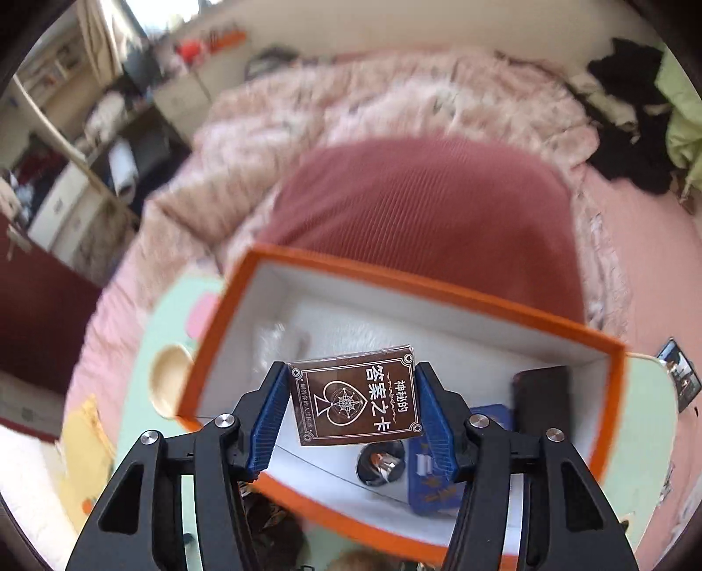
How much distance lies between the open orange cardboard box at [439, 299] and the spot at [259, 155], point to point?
Roughly 47.1 cm in a straight line.
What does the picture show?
A gripper holds a small brown card pack above an open orange-rimmed white box, with a bed covered in pink bedding behind it.
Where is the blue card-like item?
It is inside the open white box with the orange rim.
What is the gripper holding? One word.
Cards
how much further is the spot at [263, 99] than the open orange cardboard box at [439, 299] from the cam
It's 43.2 cm deeper.
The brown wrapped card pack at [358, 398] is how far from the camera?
Somewhere near 11.2 cm.
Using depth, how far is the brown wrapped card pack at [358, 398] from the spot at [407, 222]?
approx 12.6 cm
